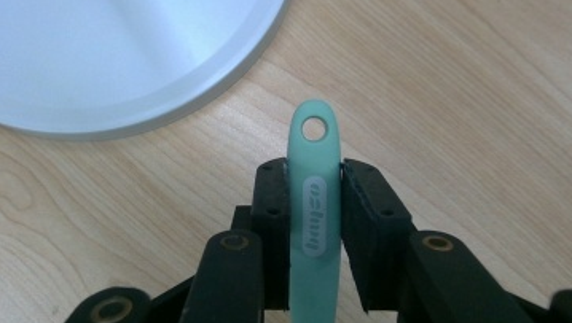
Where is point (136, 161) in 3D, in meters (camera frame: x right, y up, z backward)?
(-0.072, 0.000, -0.165)

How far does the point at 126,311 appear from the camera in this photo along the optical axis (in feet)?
0.186

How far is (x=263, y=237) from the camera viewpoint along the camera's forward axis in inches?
3.03

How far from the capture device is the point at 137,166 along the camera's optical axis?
6.48 inches

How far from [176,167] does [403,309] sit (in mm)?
123

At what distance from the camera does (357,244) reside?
8.6 cm

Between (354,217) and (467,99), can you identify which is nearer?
(354,217)

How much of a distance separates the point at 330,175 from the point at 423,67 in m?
0.106

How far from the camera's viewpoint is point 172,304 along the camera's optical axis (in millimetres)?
65

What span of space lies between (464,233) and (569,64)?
0.345 feet

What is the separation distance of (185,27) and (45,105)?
2.94 inches

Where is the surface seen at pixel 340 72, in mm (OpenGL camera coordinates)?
(27, 45, -175)

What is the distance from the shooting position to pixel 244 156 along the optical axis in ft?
0.546

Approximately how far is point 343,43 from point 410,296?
5.48 inches

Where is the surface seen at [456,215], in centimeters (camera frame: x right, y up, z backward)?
(8.0, -2.5, -16.2)

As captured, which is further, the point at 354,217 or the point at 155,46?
the point at 155,46

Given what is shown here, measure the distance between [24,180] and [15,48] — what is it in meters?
0.064

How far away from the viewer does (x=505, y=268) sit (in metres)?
0.157

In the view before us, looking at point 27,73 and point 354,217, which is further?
point 27,73

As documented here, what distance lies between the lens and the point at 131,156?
16.5 cm

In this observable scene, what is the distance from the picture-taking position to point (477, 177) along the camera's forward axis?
165 millimetres
